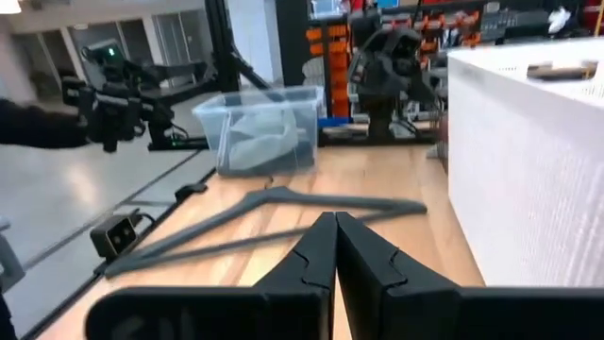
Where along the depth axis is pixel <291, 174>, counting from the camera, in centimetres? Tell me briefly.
Seen from the camera, pixel <291, 174> lies at a depth of 64.1 centimetres.
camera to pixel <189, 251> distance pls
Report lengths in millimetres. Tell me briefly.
The distance from the camera to pixel <189, 251> is 418 millimetres.
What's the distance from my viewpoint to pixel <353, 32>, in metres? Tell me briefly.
Pixel <353, 32> sits 0.598 metres from the camera.
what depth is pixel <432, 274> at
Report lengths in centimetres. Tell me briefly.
From the viewpoint of this photo, pixel <432, 274> is 6.3 centimetres away.
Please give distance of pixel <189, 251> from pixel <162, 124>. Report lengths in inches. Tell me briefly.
Straight-line distance, pixel <189, 251> to pixel <162, 124>: 21.6 inches.
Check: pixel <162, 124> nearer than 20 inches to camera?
no
